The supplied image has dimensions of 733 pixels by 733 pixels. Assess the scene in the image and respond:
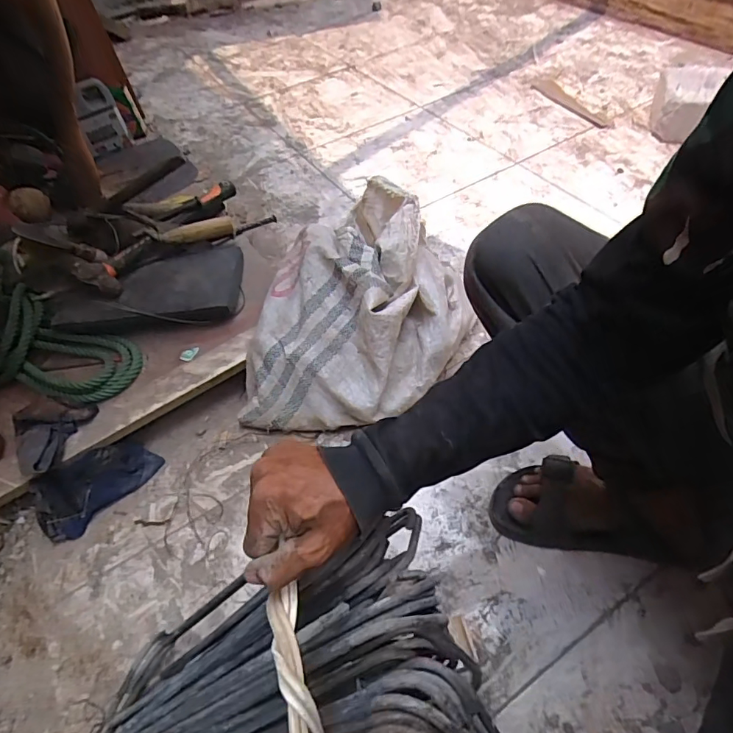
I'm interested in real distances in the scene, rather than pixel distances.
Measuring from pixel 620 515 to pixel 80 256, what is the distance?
89.7 centimetres

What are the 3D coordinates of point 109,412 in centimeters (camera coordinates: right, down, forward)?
(-38.1, 6.8, 71.1)

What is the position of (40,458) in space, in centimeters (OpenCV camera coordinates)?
(-43.0, 12.1, 63.4)

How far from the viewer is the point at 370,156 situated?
3.986ft

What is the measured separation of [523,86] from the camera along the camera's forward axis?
1.36 meters

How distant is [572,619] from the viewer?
56.7cm

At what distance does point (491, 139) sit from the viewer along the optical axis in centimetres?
120.2

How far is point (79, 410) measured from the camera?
27.20 inches

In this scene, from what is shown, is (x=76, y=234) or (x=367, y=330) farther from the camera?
(x=76, y=234)

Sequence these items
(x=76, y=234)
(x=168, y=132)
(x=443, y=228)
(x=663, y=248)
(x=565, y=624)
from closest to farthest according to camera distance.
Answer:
(x=663, y=248) < (x=565, y=624) < (x=76, y=234) < (x=443, y=228) < (x=168, y=132)

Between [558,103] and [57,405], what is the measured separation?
4.481 ft

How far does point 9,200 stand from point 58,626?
0.76m

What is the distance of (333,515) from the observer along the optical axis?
0.31m

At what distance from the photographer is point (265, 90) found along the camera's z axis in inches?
59.30

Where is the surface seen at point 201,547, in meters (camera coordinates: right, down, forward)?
(-0.226, 0.248, 0.655)

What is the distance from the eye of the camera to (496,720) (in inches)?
20.24

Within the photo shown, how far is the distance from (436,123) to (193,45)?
1.12 meters

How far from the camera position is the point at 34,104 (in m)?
0.98

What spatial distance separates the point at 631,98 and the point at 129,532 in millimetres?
1531

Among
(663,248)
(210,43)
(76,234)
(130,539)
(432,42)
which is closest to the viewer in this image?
(663,248)

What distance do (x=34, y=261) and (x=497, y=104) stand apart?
119.3 centimetres

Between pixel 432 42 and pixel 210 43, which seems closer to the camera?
pixel 432 42

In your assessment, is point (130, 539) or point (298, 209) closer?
point (130, 539)
